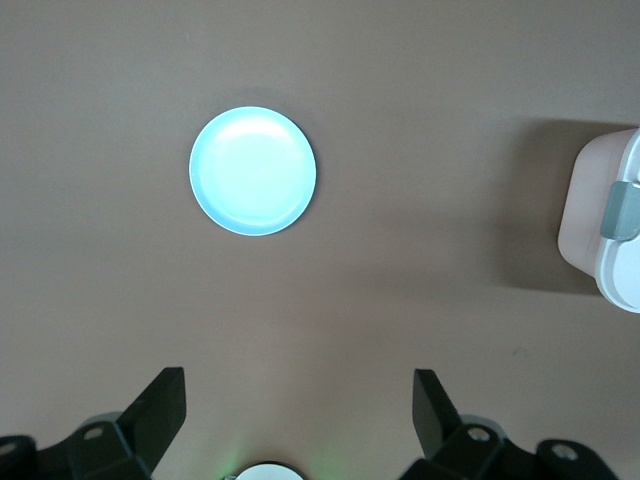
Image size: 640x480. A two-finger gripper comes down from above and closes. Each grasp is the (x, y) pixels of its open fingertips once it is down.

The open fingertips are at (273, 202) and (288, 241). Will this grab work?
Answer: Yes

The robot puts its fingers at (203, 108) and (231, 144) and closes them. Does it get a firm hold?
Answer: Yes

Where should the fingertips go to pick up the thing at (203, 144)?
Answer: [[238, 101], [244, 127]]

